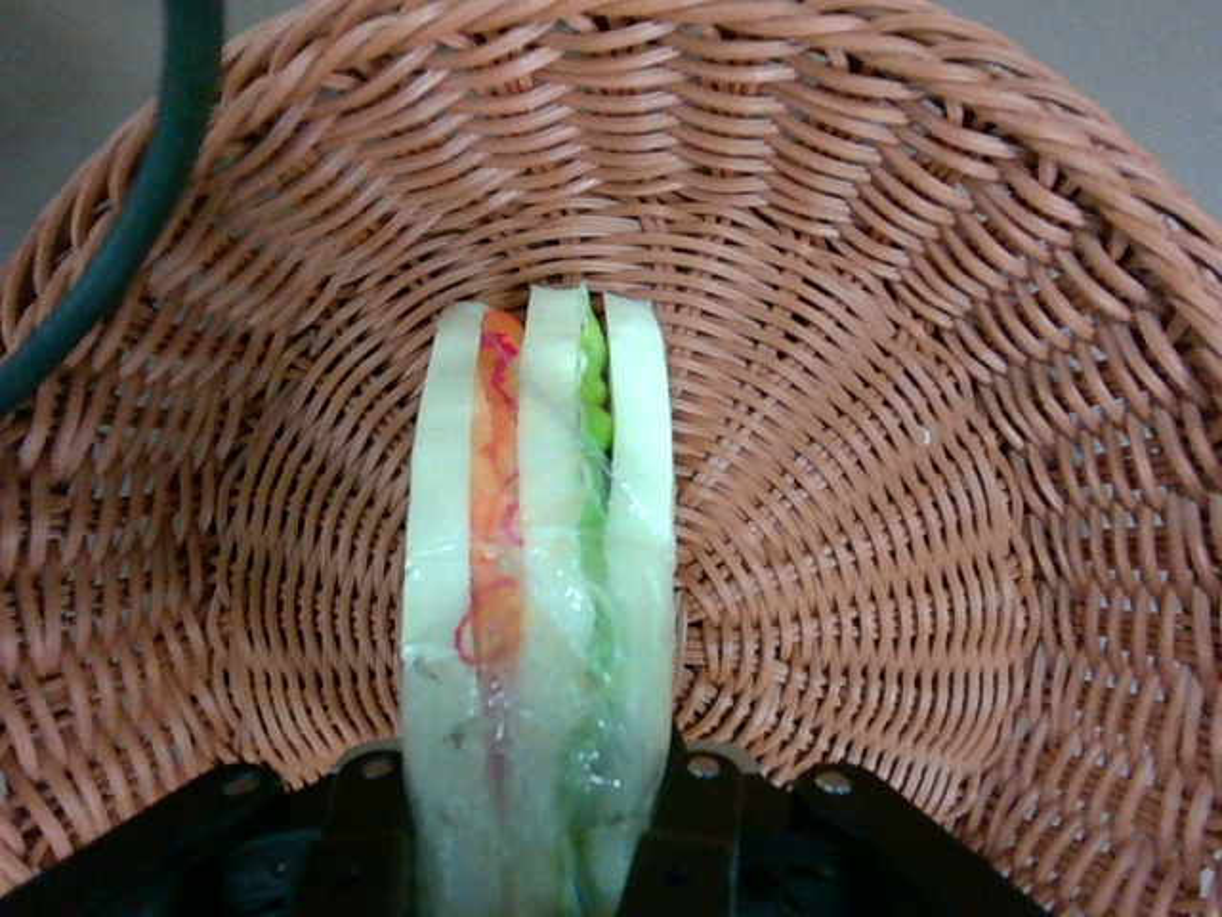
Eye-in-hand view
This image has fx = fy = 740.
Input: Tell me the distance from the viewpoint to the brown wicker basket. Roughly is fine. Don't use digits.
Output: eighteen centimetres
